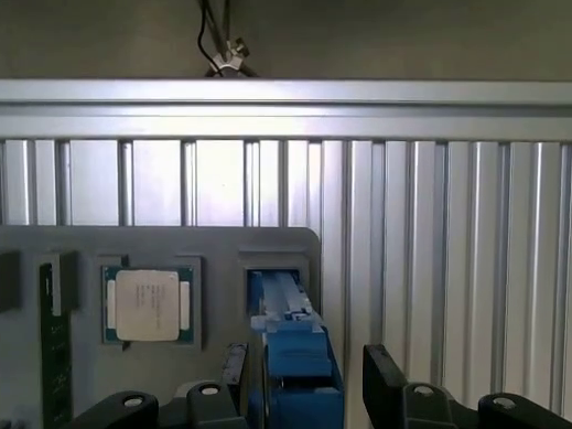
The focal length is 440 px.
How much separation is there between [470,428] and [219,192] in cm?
20.3

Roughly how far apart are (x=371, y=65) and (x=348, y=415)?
961mm

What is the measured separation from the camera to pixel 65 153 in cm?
26.8

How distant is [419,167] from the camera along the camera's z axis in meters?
0.28

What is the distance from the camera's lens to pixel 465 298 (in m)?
0.28

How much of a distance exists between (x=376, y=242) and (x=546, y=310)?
4.73 inches

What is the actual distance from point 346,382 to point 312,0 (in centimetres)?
102.0

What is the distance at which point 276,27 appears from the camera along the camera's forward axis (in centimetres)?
107.1

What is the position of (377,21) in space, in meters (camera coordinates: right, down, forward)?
(0.226, -0.477, 1.085)

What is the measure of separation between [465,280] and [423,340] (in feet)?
0.15

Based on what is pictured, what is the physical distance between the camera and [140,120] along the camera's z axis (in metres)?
0.27

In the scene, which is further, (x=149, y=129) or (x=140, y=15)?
(x=140, y=15)

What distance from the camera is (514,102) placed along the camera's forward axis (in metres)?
0.28

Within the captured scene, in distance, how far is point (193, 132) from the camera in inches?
10.60

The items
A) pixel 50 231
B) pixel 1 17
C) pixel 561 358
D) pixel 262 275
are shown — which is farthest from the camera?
pixel 1 17

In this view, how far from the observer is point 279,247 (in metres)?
0.27

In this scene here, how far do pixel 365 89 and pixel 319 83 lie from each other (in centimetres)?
2.9

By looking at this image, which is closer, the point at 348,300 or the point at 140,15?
the point at 348,300

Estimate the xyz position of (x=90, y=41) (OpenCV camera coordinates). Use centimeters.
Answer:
(-48.7, -43.2, 106.9)

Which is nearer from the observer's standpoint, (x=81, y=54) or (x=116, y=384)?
(x=116, y=384)

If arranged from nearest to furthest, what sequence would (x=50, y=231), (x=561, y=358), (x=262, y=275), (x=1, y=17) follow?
1. (x=262, y=275)
2. (x=50, y=231)
3. (x=561, y=358)
4. (x=1, y=17)

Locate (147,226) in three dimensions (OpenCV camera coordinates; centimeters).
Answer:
(-8.6, 0.8, 26.5)

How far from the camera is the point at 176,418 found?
0.10 metres
